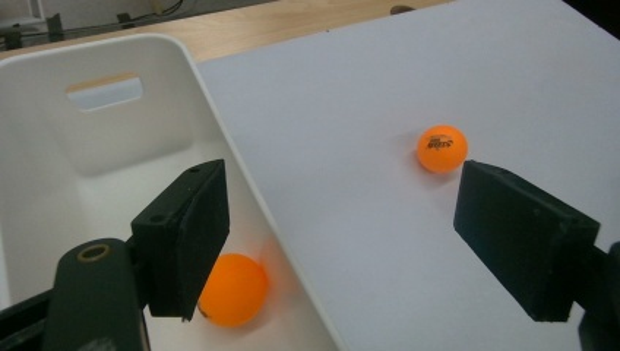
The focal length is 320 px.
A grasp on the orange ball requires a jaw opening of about 4.0 centimeters.
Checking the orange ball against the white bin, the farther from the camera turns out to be the orange ball.
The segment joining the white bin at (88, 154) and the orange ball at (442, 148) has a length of 26.2 centimeters.
